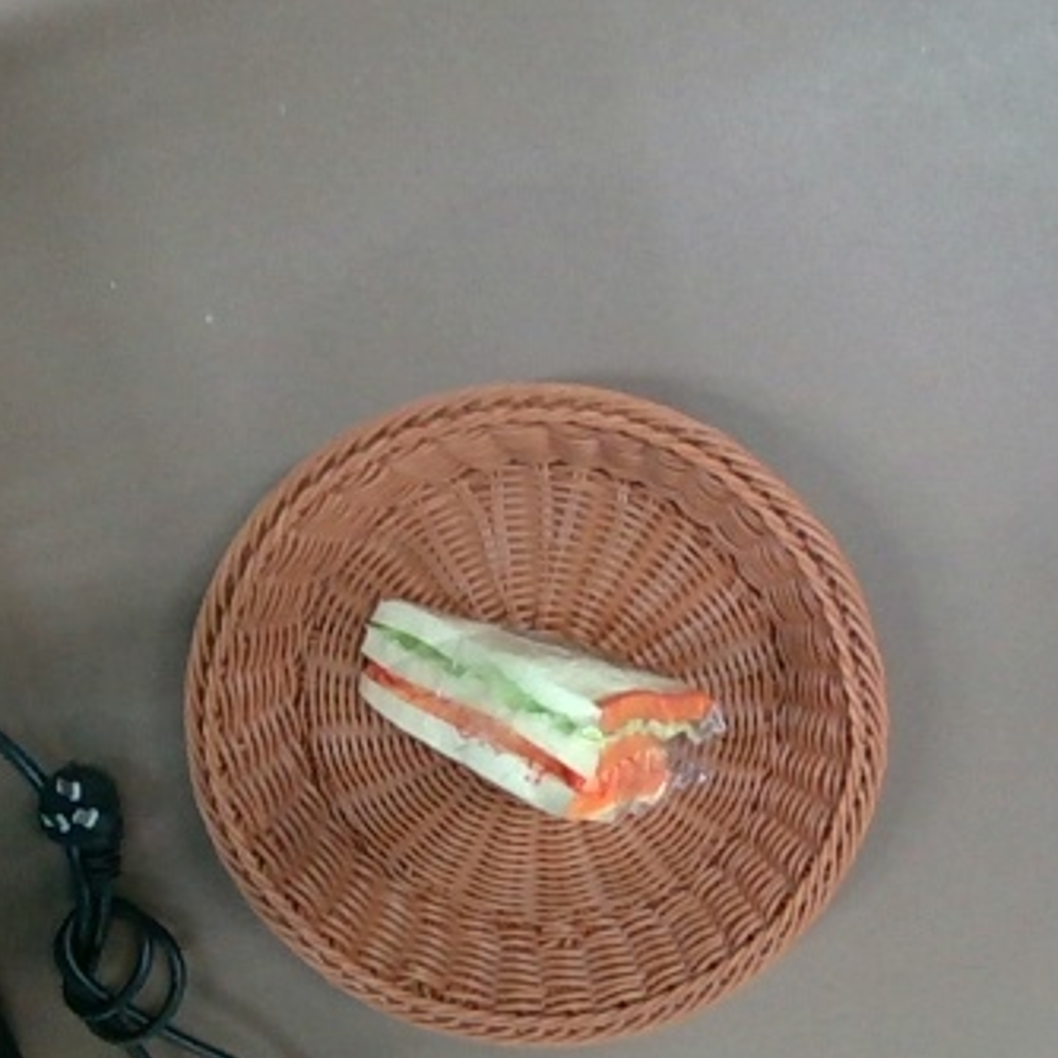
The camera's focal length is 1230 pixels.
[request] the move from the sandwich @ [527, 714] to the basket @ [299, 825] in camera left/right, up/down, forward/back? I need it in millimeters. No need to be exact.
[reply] left: 104; down: 53; forward: 70
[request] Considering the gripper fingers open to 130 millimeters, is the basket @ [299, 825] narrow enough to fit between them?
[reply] Nope
